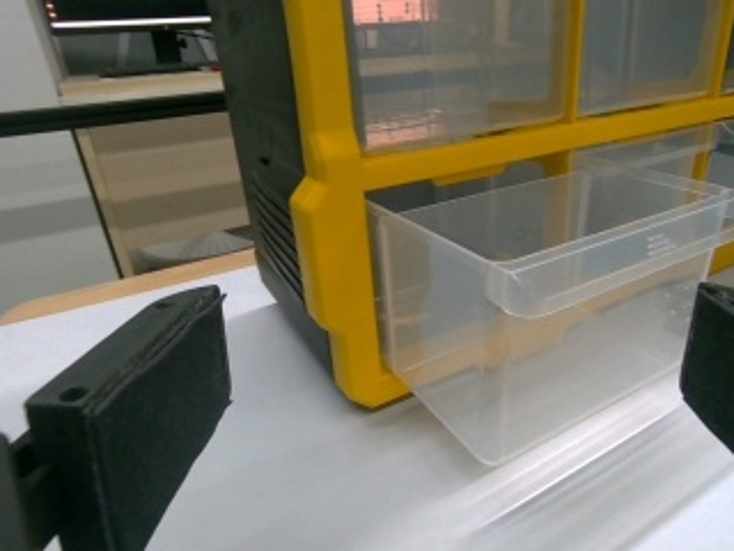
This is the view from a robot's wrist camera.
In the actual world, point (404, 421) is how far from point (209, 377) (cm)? 16.2
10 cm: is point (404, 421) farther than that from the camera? Yep
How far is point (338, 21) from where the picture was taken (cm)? 17.0
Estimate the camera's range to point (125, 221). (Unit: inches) 52.1
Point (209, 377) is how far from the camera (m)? 0.084
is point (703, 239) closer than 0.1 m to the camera Nope
